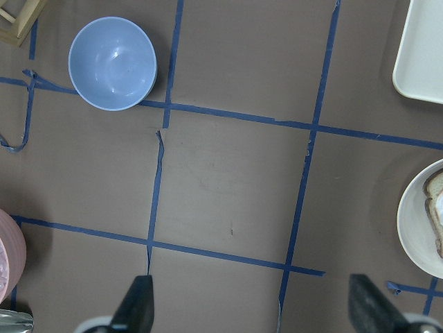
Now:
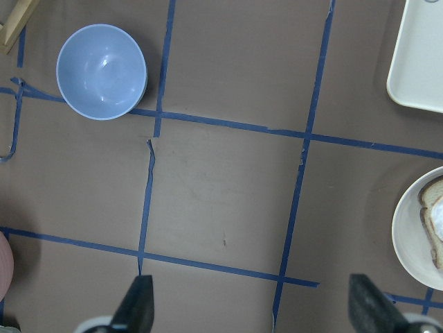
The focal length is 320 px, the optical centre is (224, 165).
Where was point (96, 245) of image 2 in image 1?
[106, 234]
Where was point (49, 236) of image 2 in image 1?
[60, 224]
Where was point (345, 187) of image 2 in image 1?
[350, 178]
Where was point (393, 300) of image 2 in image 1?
[398, 289]
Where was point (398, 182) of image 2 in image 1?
[403, 173]
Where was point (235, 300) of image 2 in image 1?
[242, 289]
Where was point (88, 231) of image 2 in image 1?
[99, 220]
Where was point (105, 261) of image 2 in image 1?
[115, 250]
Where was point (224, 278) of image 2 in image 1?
[231, 267]
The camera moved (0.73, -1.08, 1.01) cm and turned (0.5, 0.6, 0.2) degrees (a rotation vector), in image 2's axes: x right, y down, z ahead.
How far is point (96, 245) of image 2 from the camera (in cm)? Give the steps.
In image 1: (106, 234)
Lens distortion: small
Corrected for the turn = (106, 234) rotated by (-0.5, -0.6, -0.2) degrees = (102, 238)
Shift in y = 238 - 245 = -7 px, too small to triangulate
Depth by eye: about 55.0 cm
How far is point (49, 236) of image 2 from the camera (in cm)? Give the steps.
In image 1: (60, 224)
Lens distortion: small
Corrected for the turn = (60, 224) rotated by (-0.5, -0.6, -0.2) degrees = (56, 228)
Shift in y = 228 - 236 = -8 px, too small to triangulate
Depth by eye: about 55.3 cm
